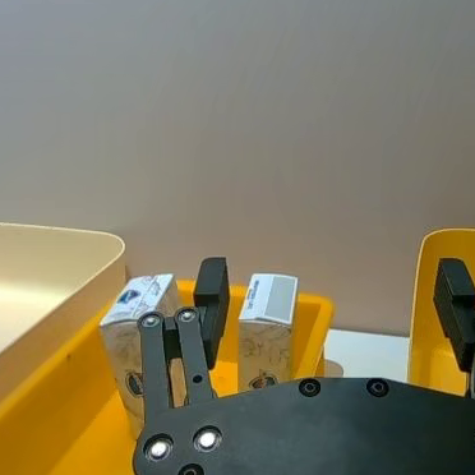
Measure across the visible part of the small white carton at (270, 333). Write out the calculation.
Actual span ≈ 3.3 cm
Opposite edges: (239, 331), (290, 335)
Span in the image = √((290 - 239)² + (335 - 331)²) = 51 px
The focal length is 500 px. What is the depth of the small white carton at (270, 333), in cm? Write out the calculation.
Depth = focal length × actual span / span in the image = 500 × 3.3 / 51 = 32.4 cm
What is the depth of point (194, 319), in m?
0.149
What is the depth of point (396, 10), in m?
0.391
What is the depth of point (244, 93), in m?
0.439
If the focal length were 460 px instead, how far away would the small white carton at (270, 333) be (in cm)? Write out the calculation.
Depth = focal length × actual span / span in the image = 460 × 3.3 / 51 = 29.8 cm
